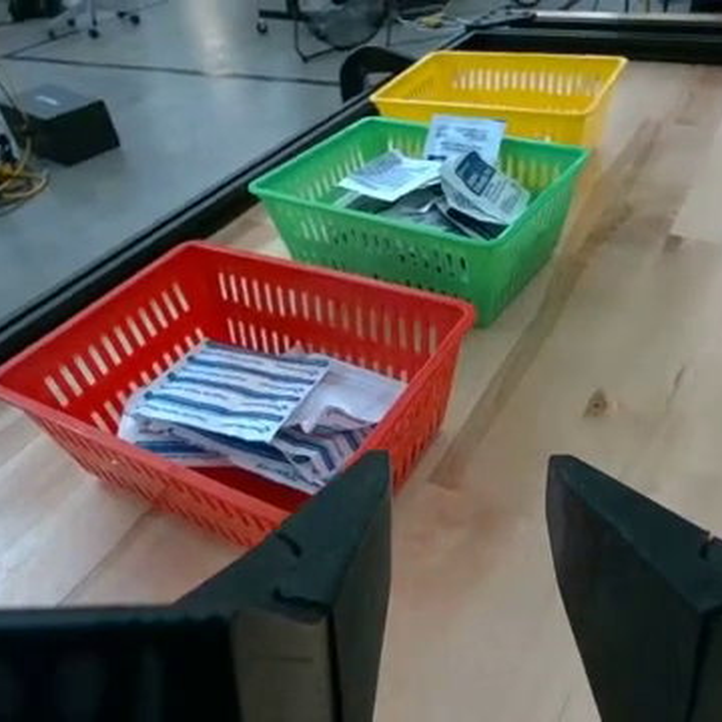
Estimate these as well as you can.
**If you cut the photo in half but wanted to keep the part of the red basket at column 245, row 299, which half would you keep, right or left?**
left

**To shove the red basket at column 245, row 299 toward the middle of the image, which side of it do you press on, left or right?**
left

